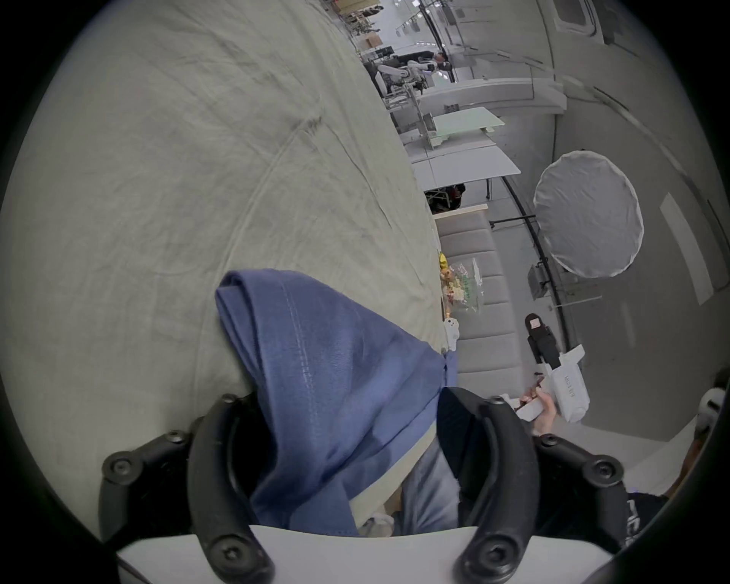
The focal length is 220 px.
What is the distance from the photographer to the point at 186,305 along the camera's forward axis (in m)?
0.06

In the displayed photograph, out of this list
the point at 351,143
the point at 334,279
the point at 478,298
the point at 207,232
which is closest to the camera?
the point at 207,232

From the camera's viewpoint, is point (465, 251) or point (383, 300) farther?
point (465, 251)

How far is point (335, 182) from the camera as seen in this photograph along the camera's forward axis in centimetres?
18.2

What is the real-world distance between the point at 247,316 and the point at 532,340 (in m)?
0.48

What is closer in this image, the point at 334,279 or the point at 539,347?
the point at 334,279

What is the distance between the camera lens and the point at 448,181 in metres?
2.57

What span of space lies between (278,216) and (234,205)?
0.099 ft

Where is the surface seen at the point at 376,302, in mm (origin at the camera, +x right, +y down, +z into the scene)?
(12, 10, 229)

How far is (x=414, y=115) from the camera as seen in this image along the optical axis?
3824 millimetres

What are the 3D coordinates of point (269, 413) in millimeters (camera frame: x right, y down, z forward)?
(-38, 48, 73)

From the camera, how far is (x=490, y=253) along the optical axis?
3.523 feet

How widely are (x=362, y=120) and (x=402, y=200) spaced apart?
215mm

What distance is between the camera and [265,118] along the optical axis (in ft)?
0.33

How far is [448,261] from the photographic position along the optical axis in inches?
46.26

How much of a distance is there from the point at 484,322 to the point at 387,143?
899mm

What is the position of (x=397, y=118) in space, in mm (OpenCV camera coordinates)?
(775, -4240, 4124)

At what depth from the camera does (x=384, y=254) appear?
0.920 ft

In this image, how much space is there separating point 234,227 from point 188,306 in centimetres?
4.2

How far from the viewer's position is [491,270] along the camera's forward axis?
3.410ft

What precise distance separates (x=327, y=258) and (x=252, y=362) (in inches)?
3.79

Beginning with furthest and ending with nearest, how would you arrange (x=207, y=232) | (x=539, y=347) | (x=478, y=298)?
(x=478, y=298) > (x=539, y=347) > (x=207, y=232)

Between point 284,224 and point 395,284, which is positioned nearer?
point 284,224
